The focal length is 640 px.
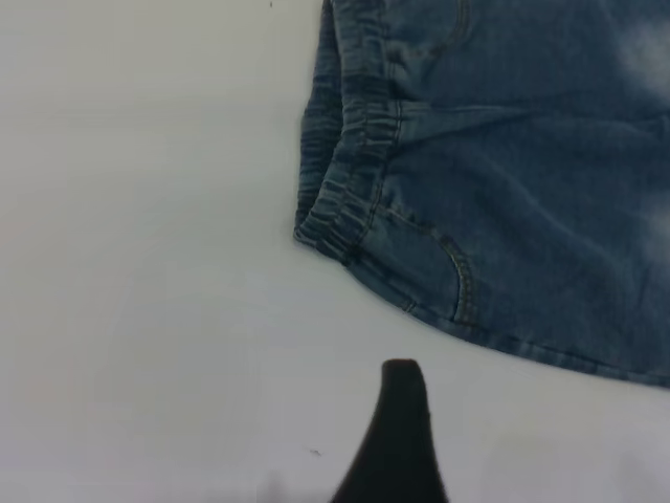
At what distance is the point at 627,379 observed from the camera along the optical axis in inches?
17.46

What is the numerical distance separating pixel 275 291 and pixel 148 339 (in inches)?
3.62

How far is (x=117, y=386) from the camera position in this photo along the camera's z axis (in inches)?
16.56

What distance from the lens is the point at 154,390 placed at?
42.1cm

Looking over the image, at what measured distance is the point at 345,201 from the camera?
459 mm

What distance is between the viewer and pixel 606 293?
1.510ft

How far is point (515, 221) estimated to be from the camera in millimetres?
467

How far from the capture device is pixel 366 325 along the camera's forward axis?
45.2 cm

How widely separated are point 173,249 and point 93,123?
12.4cm

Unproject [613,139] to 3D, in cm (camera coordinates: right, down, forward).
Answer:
(20.6, -9.1, 49.2)

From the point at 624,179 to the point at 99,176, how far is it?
394mm

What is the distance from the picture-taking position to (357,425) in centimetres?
42.0

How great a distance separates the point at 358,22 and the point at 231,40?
0.111m

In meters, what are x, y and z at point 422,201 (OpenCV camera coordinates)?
(0.058, -0.042, 0.466)

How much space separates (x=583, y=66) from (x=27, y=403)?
1.531 feet

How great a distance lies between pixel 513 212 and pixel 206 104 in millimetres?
253

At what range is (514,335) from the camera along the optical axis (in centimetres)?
44.8

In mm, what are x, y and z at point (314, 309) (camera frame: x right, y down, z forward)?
(-20, 36, 454)
